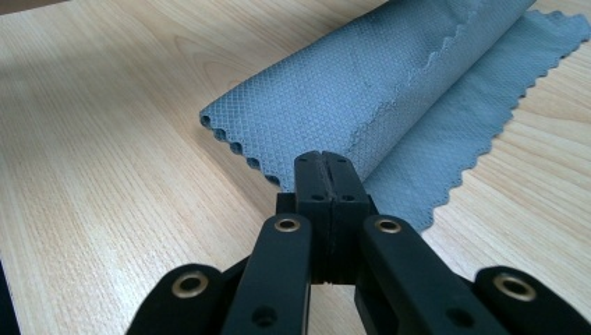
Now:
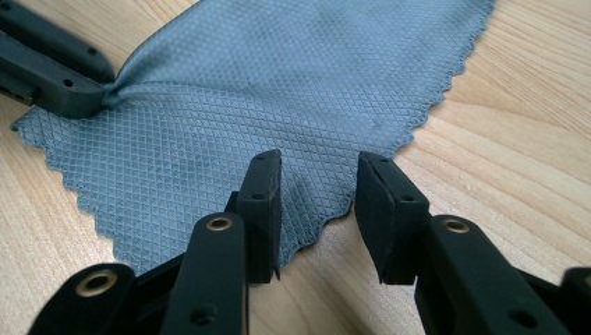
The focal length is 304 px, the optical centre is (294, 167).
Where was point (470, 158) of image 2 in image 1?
[574, 159]
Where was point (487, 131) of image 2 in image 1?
[583, 140]
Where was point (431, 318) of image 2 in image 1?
on the gripper
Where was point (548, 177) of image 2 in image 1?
out of view
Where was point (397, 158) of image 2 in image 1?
[512, 158]
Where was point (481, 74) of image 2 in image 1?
[567, 97]
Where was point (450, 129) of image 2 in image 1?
[551, 137]
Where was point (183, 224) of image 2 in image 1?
hidden
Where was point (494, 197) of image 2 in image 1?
out of view
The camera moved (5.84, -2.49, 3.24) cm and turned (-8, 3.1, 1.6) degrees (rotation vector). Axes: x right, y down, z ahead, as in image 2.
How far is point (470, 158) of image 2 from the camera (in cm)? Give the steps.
Same point in image 1: (574, 159)
Lens distortion: small
Without the rotation = (574, 159) rotated by (8, -3.1, -1.6) degrees = (548, 110)
Shift in x = 548 - 470 = 78 px
Pixels from centre = 548 - 294 = 254 px
Depth = (focal length * move right - pixels from centre * move ahead) / shift = (304 * 5.84 - 254 * 3.24) / 78 = (1775.36 - 822.96) / 78 = 952.4 / 78 = 12.2 cm
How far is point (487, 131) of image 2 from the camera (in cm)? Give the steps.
Same point in image 1: (583, 140)
Lens distortion: small
Without the rotation = (583, 140) rotated by (8, -3.1, -1.6) degrees = (558, 91)
Shift in x = 558 - 487 = 71 px
Pixels from centre = 558 - 294 = 264 px
Depth = (focal length * move right - pixels from centre * move ahead) / shift = (304 * 5.84 - 264 * 3.24) / 71 = (1775.36 - 855.36) / 71 = 920 / 71 = 13.0 cm
